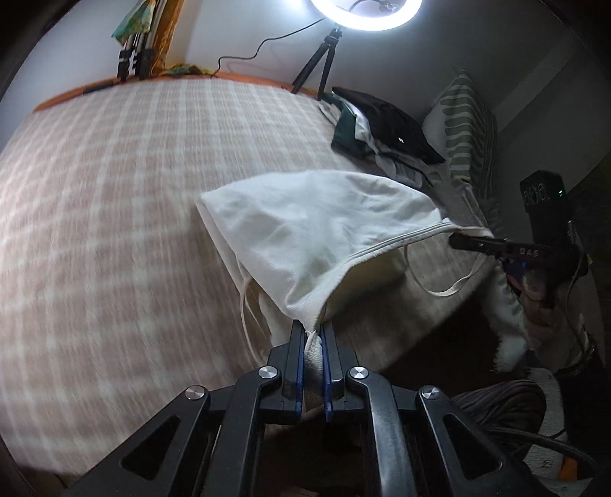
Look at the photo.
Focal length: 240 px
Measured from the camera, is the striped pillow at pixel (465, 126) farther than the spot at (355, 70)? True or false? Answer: True
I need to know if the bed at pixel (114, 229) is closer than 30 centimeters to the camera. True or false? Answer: True
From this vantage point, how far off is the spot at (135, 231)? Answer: Roughly 16.6 centimeters
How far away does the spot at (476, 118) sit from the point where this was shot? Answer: Roughly 63.0 centimeters
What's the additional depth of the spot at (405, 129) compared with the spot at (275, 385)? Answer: Roughly 35.4 centimeters
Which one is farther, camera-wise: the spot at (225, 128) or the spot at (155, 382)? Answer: The spot at (225, 128)
